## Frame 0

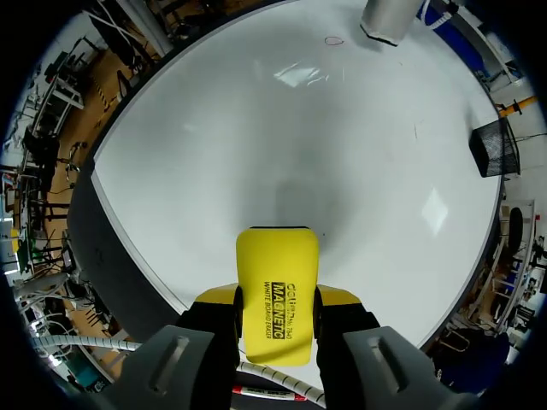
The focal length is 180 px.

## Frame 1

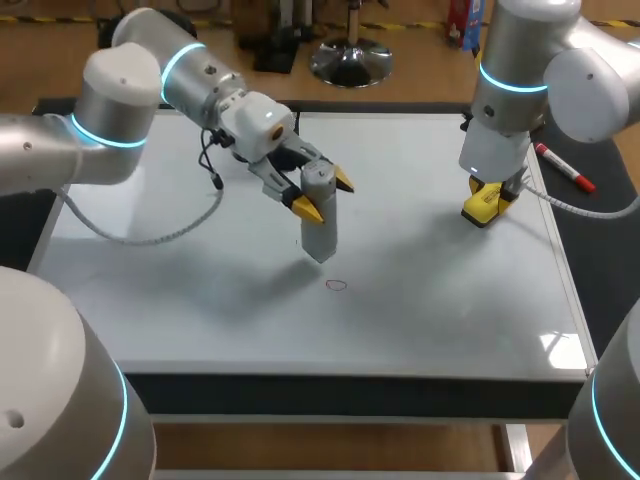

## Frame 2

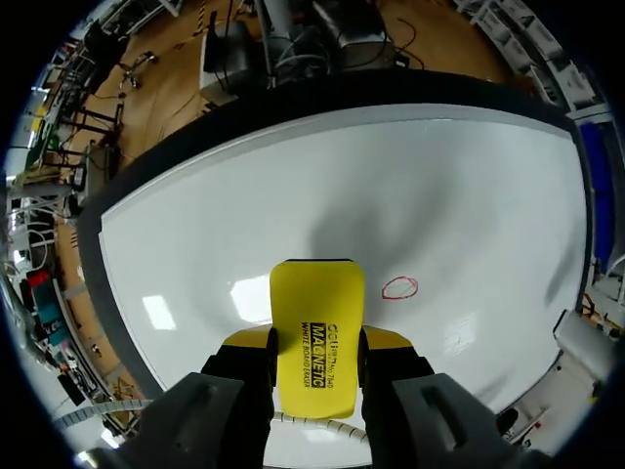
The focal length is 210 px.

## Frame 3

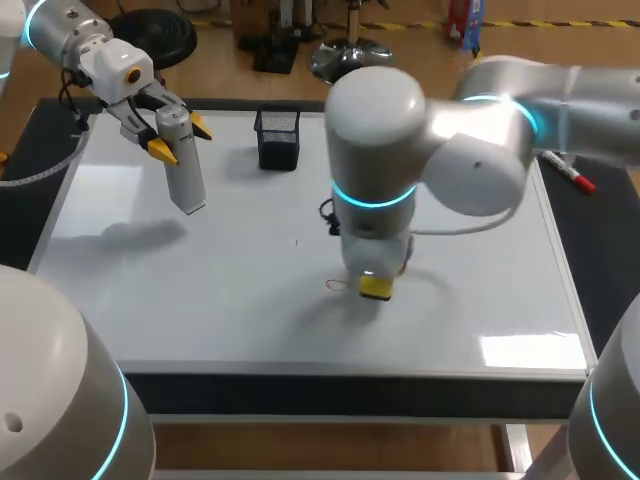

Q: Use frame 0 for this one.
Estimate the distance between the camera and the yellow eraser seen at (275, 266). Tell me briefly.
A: Estimated at 101 mm.
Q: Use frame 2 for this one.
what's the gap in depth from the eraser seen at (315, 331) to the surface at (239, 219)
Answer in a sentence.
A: The surface at (239, 219) sits 70 mm further back.
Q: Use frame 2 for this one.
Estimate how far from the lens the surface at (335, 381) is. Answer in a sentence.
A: It's 90 mm away.
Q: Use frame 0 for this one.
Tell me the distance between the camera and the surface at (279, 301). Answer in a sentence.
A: I'd estimate 99 mm.
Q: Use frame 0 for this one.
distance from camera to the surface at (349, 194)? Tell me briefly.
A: 158 mm.
